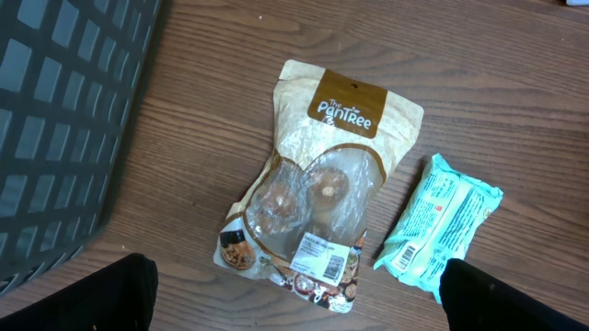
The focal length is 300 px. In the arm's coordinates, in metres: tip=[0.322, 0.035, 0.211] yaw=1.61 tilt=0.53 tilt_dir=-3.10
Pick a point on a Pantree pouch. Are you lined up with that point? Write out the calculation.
Pantree pouch: at (291, 240)
Spot straight below the gripper: (295, 217)
Offset right in the image ≈ -0.003 m
Offset up in the image ≈ -0.022 m
Image right, in the arm's axes = (cos(yaw), sin(yaw)) = (cos(1.61), sin(1.61)) = (-0.039, 0.999)
Image up, in the arm's axes = (-sin(yaw), cos(yaw)) = (-0.999, -0.039)
Move = offset right · image right + offset up · image up = -0.003 · (-0.039, 0.999) + (-0.022) · (-0.999, -0.039) = (0.022, -0.002) m
Target = tip + move = (0.322, 0.035) + (0.022, -0.002) = (0.344, 0.033) m
Length of the move = √(0.022² + (-0.002)²) = 0.022 m
Lined up (within 0.02 m)? 0.022 ≥ 0.02, so no
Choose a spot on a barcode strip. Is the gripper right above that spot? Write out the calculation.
Barcode strip: at (332, 272)
Spot straight below the gripper: (295, 217)
Offset right in the image ≈ 0.036 m
Offset up in the image ≈ -0.051 m
Image right, in the arm's axes = (cos(yaw), sin(yaw)) = (cos(1.61), sin(1.61)) = (-0.039, 0.999)
Image up, in the arm's axes = (-sin(yaw), cos(yaw)) = (-0.999, -0.039)
Move = offset right · image right + offset up · image up = 0.036 · (-0.039, 0.999) + (-0.051) · (-0.999, -0.039) = (0.050, 0.038) m
Target = tip + move = (0.322, 0.035) + (0.050, 0.038) = (0.372, 0.073) m
Length of the move = √(0.050² + 0.038²) = 0.063 m
Lined up (within 0.02 m)? 0.063 ≥ 0.02, so no
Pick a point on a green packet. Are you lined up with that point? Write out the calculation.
Green packet: at (455, 200)
Spot straight below the gripper: (295, 217)
Offset right in the image ≈ 0.153 m
Offset up in the image ≈ 0.016 m
Image right, in the arm's axes = (cos(yaw), sin(yaw)) = (cos(1.61), sin(1.61)) = (-0.039, 0.999)
Image up, in the arm's axes = (-sin(yaw), cos(yaw)) = (-0.999, -0.039)
Move = offset right · image right + offset up · image up = 0.153 · (-0.039, 0.999) + 0.016 · (-0.999, -0.039) = (-0.022, 0.152) m
Target = tip + move = (0.322, 0.035) + (-0.022, 0.152) = (0.300, 0.187) m
Length of the move = √((-0.022)² + 0.152²) = 0.154 m
Lined up (within 0.02 m)? 0.154 ≥ 0.02, so no
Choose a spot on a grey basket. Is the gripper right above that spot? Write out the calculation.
Grey basket: at (78, 44)
Spot straight below the gripper: (295, 217)
Offset right in the image ≈ -0.141 m
Offset up in the image ≈ 0.119 m
Image right, in the arm's axes = (cos(yaw), sin(yaw)) = (cos(1.61), sin(1.61)) = (-0.039, 0.999)
Image up, in the arm's axes = (-sin(yaw), cos(yaw)) = (-0.999, -0.039)
Move = offset right · image right + offset up · image up = -0.141 · (-0.039, 0.999) + 0.119 · (-0.999, -0.039) = (-0.113, -0.145) m
Target = tip + move = (0.322, 0.035) + (-0.113, -0.145) = (0.209, -0.110) m
Length of the move = √((-0.113)² + (-0.145)²) = 0.184 m
Lined up (within 0.02 m)? 0.184 ≥ 0.02, so no
